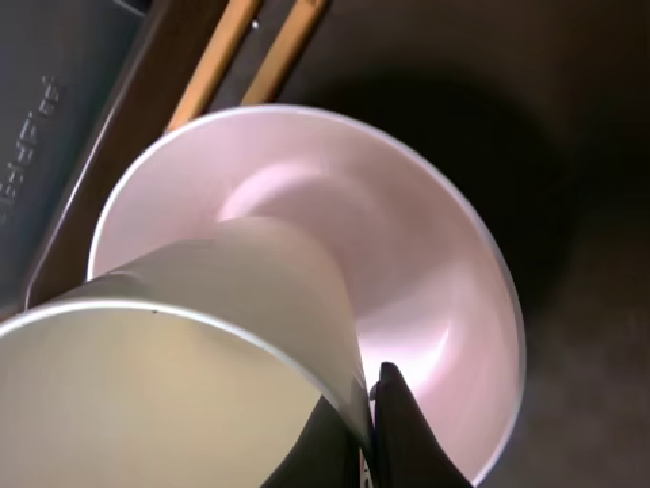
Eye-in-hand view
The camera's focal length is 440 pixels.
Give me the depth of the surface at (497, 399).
11.0 centimeters
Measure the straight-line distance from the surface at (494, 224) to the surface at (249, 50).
9.8 centimeters
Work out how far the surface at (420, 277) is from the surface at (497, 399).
4.2 centimeters
